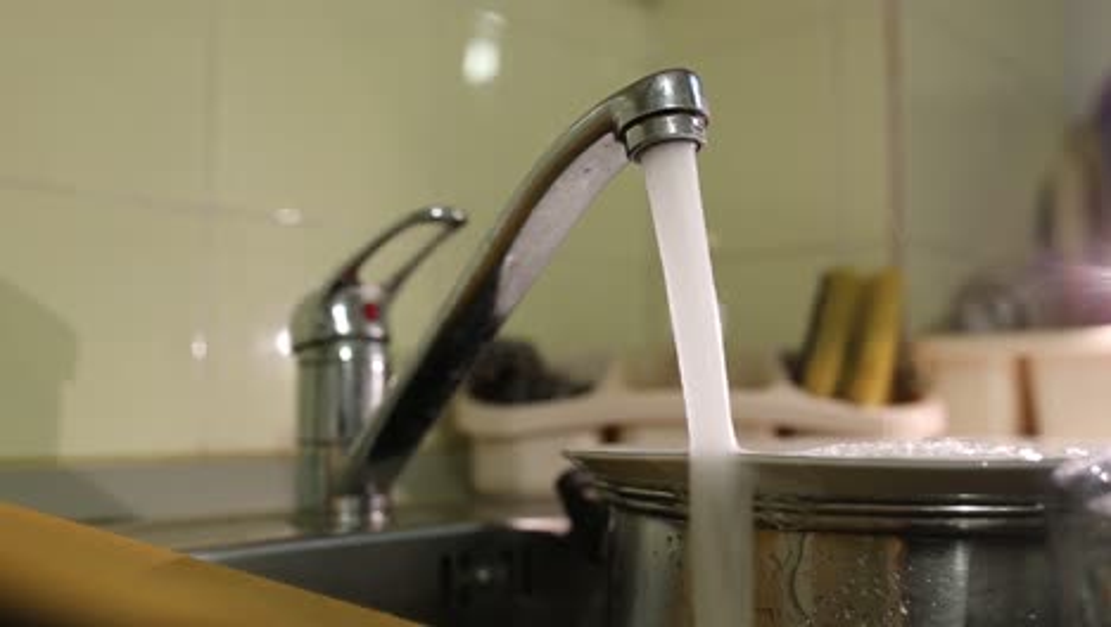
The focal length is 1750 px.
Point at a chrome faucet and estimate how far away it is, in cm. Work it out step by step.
Position in the image: (521, 260)
Edge pixels: (340, 492), (673, 70)
Span in the image = √((673 − 340)² + (492 − 70)²) = 538 px
Physical span ≈ 25.1 cm
Depth = focal length × physical span / span in the image = 1750 × 25.1 / 538 = 81.6 cm
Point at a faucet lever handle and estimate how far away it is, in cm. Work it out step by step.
Position in the image: (385, 238)
Edge pixels: (328, 293), (461, 212)
Span in the image = √((461 − 328)² + (293 − 212)²) = 156 px
Physical span ≈ 8.1 cm
Depth = focal length × physical span / span in the image = 1750 × 8.1 / 156 = 90.9 cm
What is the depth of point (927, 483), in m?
0.628
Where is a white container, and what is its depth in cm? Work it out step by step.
Position in the image: (656, 421)
Edge pixels: (461, 431), (941, 407)
Span in the image = √((941 − 461)² + (431 − 407)²) = 481 px
Physical span ≈ 29.9 cm
Depth = focal length × physical span / span in the image = 1750 × 29.9 / 481 = 108.8 cm
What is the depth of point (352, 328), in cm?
93.4
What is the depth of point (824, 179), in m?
1.223
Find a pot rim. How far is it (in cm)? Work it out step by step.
Position in the image: (834, 480)
Edge pixels: (568, 457), (1052, 490)
Span in the image = √((1052 − 568)² + (490 − 457)²) = 485 px
Physical span ≈ 17.6 cm
Depth = focal length × physical span / span in the image = 1750 × 17.6 / 485 = 63.5 cm
